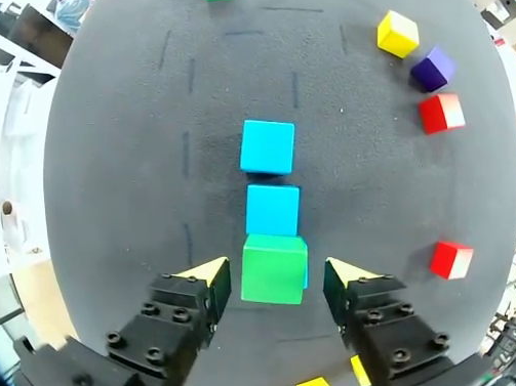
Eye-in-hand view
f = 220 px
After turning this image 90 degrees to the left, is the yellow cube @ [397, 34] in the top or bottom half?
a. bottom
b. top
b. top

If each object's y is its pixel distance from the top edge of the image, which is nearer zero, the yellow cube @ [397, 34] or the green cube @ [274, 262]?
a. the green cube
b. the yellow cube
b. the yellow cube

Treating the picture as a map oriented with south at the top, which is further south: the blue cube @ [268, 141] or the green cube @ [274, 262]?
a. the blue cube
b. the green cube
a. the blue cube

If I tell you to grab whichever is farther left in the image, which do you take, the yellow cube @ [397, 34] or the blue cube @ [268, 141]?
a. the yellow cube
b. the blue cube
b. the blue cube

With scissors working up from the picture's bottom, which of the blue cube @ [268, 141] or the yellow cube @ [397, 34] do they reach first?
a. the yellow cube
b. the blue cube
b. the blue cube

